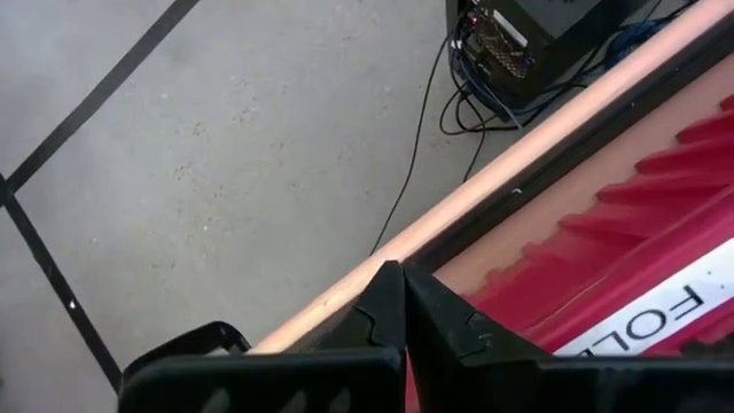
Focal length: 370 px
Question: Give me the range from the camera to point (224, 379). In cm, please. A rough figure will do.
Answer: Roughly 3 centimeters.

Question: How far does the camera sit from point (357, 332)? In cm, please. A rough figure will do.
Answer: About 7 centimeters from the camera.

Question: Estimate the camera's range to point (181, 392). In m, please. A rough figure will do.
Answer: The camera is 0.04 meters from point (181, 392).

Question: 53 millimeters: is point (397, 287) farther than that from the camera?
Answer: Yes

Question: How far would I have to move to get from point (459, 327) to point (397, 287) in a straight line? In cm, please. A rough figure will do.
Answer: That's roughly 2 centimeters.

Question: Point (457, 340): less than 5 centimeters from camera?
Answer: No

